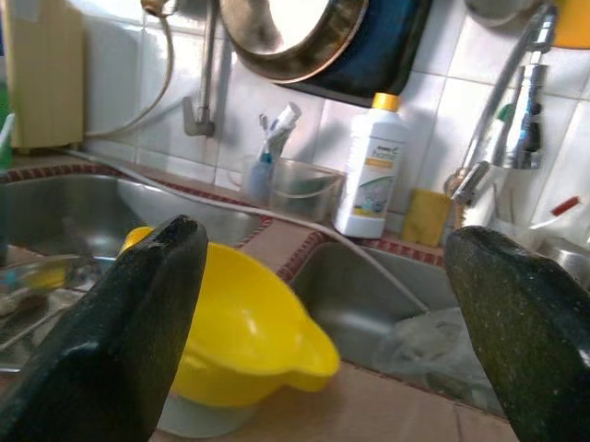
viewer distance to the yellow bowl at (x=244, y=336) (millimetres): 255
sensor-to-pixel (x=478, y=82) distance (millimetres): 590
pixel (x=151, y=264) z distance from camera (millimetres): 70
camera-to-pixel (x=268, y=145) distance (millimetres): 633
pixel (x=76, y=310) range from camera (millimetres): 60
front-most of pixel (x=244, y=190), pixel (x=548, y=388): pixel (x=548, y=388)
